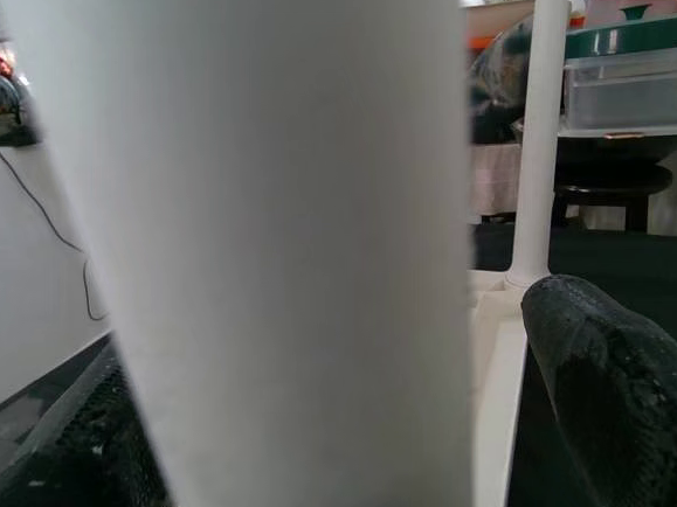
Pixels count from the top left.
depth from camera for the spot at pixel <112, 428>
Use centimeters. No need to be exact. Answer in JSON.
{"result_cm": 6}
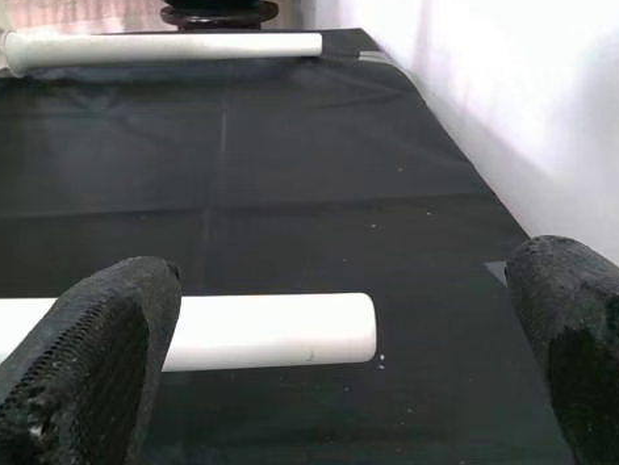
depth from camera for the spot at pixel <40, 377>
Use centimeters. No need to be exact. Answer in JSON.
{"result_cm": 6}
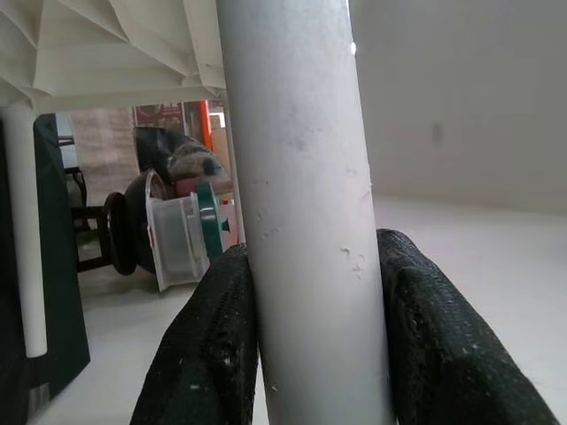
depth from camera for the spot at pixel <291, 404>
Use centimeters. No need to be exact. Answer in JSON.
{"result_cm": 7}
